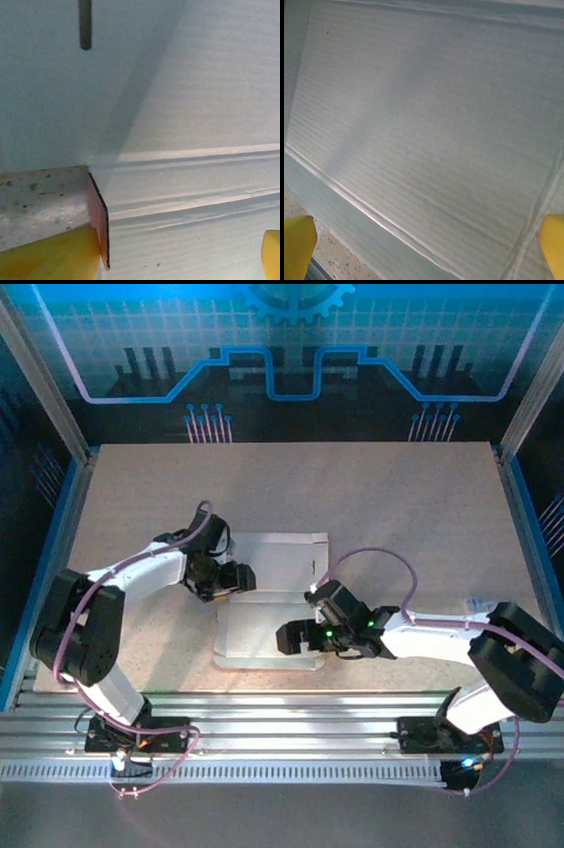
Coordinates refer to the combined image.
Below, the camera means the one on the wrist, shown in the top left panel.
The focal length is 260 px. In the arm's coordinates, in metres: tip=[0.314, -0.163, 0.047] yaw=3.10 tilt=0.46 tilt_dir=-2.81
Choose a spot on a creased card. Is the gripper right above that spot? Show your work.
Creased card: pixel (230, 87)
Where the gripper would land: (147, 197)
Gap right in the picture ≈ 0.043 m
Gap up in the picture ≈ 0.051 m
Picture right, in the arm's axes = (cos(yaw), sin(yaw)) = (cos(3.10), sin(3.10)) = (-0.999, 0.042)
Picture up, in the arm's axes = (-sin(yaw), cos(yaw)) = (-0.042, -0.999)
Move = gap right × picture right + gap up × picture up = 0.043 × (-0.999, 0.042) + 0.051 × (-0.042, -0.999) = (-0.045, -0.049) m
New position = tip + move = (0.314, -0.163) + (-0.045, -0.049) = (0.269, -0.212) m
Distance to move = √((-0.045)² + (-0.049)²) = 0.067 m
Lined up (within 0.02 m)? 0.067 ≥ 0.02, so no
